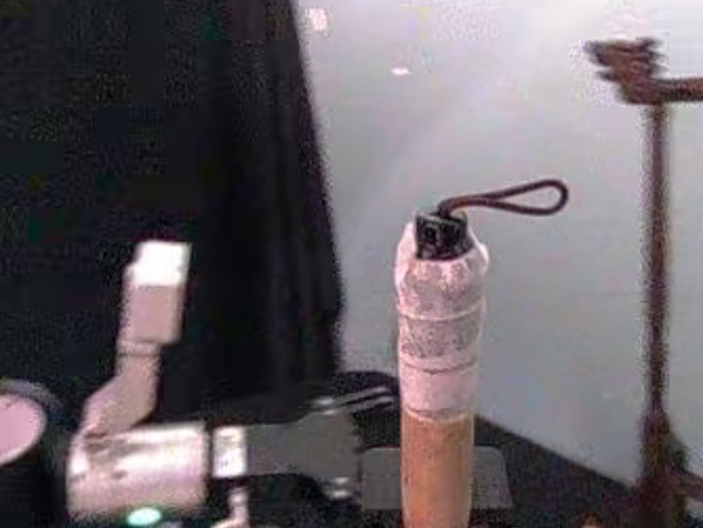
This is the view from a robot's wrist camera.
From this vantage point, how far off is the point at (335, 348) (cm)?
117.2
Give me the depth of the point at (3, 152). Measure in cm.
94.3
What's the 3D distance the point at (335, 348) to the point at (617, 78) (cm)?
74.7
How far back from the lens is the point at (272, 137) (cm)?
109.4
The point at (272, 137) and the point at (156, 419): distance (cm)?
39.1
distance the point at (201, 343) and the point at (546, 520)
Measure in cm.
56.0
What's the distance from my viewpoint to the point at (156, 419) (cm)?
108.0
